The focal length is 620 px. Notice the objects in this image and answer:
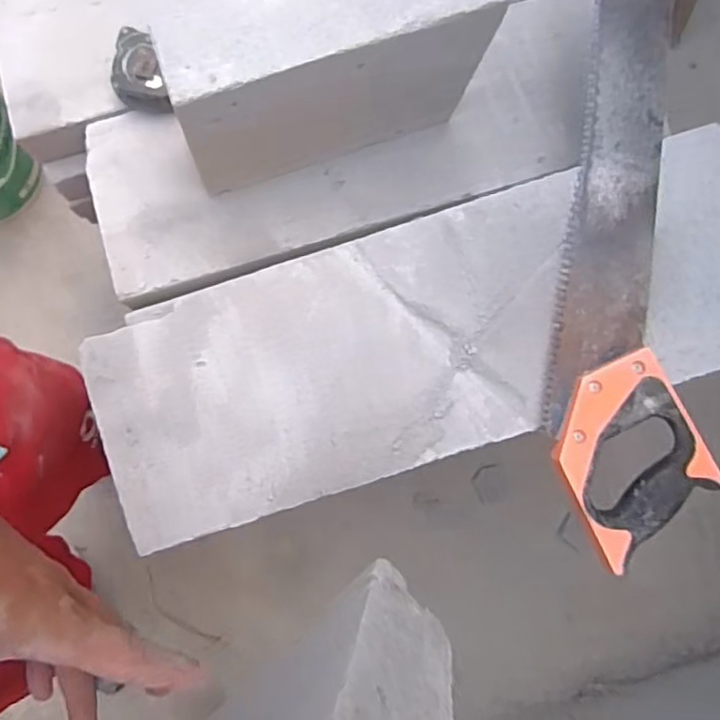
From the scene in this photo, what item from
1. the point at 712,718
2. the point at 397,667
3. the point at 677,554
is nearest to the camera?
the point at 397,667

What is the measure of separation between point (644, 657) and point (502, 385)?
3.259ft

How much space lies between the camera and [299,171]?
24.27 inches

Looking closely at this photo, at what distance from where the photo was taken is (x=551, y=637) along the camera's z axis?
1417 mm

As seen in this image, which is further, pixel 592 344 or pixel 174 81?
pixel 592 344

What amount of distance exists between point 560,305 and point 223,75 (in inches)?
13.13

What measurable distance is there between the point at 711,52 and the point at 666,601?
1159 millimetres

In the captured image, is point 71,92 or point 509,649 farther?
point 509,649

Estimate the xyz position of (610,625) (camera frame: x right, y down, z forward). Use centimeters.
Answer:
(46.4, 49.0, 139.5)

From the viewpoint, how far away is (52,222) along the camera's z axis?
1251mm

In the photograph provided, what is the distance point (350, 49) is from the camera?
1.414 ft

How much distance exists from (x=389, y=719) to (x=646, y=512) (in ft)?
0.966

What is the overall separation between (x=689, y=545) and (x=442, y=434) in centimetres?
105.1

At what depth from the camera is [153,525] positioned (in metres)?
0.526

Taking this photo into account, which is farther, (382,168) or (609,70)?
(382,168)

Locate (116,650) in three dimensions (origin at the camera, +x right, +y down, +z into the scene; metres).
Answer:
(-0.113, 0.129, 0.295)

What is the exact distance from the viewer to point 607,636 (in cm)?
138.4

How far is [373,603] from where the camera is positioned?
43.8 centimetres

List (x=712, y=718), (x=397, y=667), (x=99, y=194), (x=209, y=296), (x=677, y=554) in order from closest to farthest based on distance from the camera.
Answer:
(x=397, y=667) < (x=209, y=296) < (x=99, y=194) < (x=712, y=718) < (x=677, y=554)

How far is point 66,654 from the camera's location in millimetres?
280

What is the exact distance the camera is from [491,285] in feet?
1.803

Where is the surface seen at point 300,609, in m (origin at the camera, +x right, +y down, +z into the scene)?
(-0.124, 0.450, 1.248)

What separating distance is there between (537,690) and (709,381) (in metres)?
0.695
